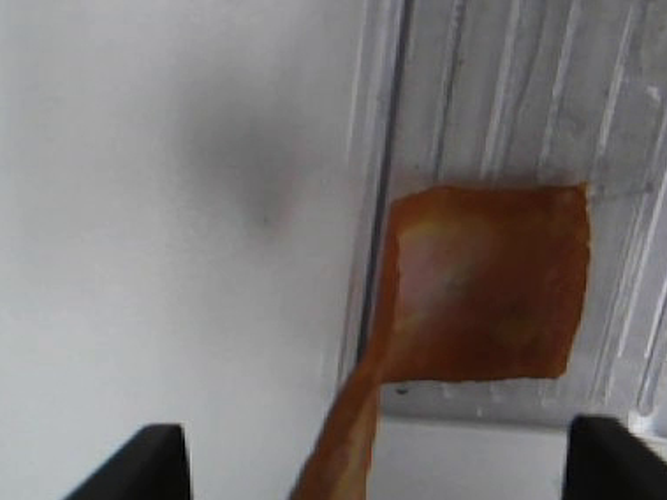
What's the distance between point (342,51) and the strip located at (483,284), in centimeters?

Close to 5.4 centimeters.

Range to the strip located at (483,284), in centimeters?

It's roughly 17.6 centimeters from the lens.

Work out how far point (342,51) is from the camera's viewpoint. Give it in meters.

It's about 0.164 meters away.

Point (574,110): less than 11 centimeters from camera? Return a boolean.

false

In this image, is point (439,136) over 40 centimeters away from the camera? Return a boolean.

false

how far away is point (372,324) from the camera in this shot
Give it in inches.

7.2 inches, roughly.

